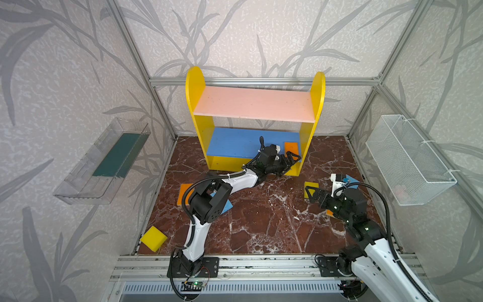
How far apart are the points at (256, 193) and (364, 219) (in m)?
0.508
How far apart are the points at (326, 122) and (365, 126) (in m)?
0.228
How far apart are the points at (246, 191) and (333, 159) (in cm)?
56.6
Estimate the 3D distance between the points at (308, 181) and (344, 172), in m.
0.225
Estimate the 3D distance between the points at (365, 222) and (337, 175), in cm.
18.2
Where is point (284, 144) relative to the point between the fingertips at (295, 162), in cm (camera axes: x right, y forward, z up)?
-4.0, 8.7, 9.3
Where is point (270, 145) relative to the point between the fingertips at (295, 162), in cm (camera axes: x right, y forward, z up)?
-12.1, 0.7, 8.5
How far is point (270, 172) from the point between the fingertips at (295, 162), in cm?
16.9
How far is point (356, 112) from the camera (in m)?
1.151
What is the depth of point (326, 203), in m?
0.698
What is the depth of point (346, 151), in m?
1.162
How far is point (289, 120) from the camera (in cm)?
73.8
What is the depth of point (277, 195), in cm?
96.7
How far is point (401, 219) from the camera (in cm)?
86.3
